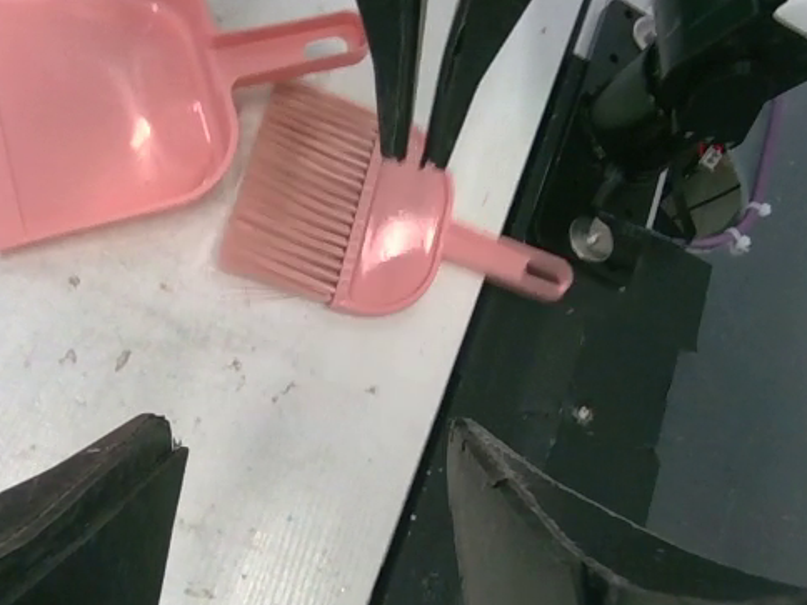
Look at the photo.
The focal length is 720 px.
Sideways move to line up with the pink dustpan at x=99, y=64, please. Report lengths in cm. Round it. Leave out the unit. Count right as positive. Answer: -12
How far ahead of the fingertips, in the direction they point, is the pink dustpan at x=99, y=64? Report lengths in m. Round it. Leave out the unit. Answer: 0.27
